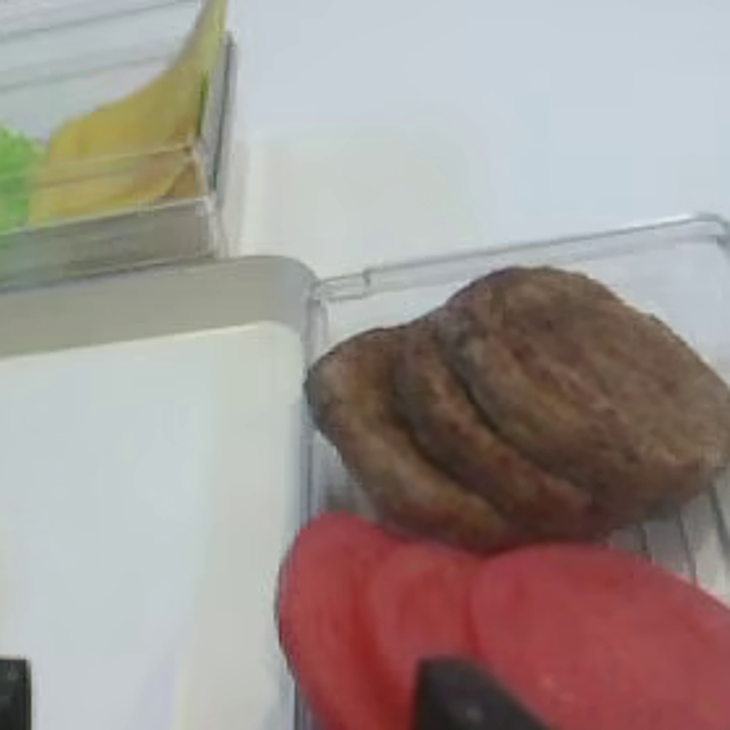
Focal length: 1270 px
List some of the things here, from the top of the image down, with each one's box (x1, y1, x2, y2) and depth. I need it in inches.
1. brown burger patty: [394, 313, 602, 537], 13.9 in
2. brown burger patty: [305, 328, 521, 550], 14.5 in
3. red tomato slice: [362, 542, 482, 714], 12.8 in

